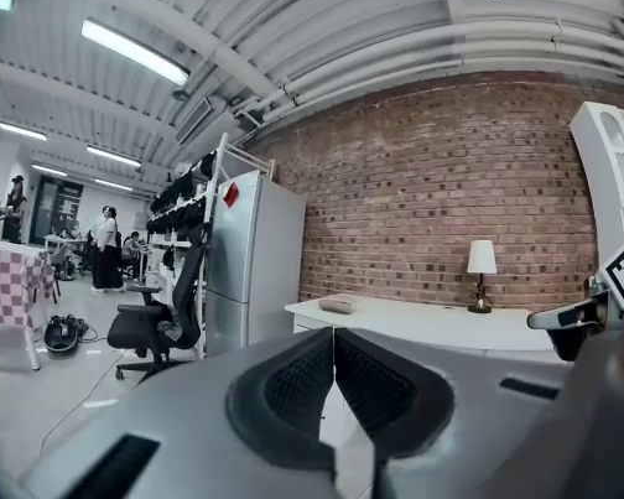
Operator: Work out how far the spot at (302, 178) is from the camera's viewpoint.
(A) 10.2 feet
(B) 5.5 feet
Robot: (B)
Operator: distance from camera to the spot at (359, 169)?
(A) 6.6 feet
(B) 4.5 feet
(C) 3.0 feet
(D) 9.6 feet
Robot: (B)
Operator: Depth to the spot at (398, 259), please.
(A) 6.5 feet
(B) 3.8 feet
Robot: (B)
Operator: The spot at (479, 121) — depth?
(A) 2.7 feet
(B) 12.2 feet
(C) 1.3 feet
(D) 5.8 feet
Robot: (A)
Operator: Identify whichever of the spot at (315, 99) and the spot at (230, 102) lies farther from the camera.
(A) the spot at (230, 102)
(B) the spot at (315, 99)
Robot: (A)
